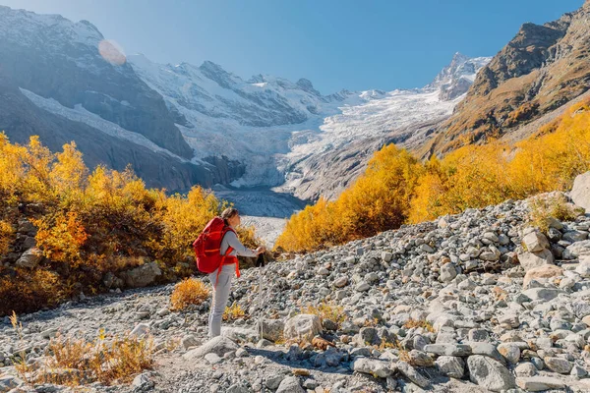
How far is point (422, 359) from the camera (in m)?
3.736
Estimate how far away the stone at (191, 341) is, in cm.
522.7
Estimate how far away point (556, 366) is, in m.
3.480
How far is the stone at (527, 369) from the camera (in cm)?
348.0
